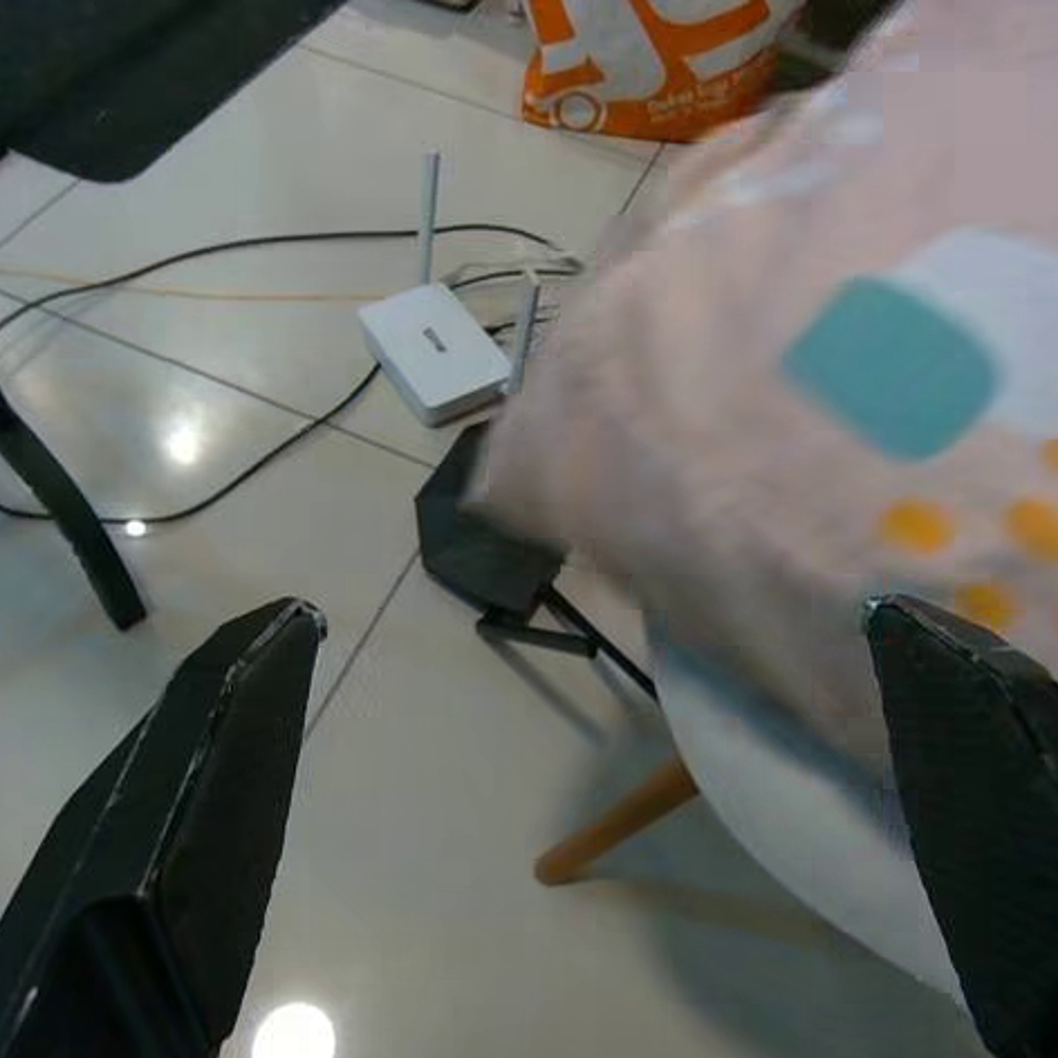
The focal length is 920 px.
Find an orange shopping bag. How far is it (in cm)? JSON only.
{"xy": [637, 68], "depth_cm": 106.9}
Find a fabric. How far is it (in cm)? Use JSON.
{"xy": [911, 341], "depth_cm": 26.3}
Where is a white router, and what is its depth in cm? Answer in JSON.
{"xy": [431, 348], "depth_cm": 88.3}
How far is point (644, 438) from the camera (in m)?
0.297
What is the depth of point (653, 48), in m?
1.050
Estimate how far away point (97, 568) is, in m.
0.679
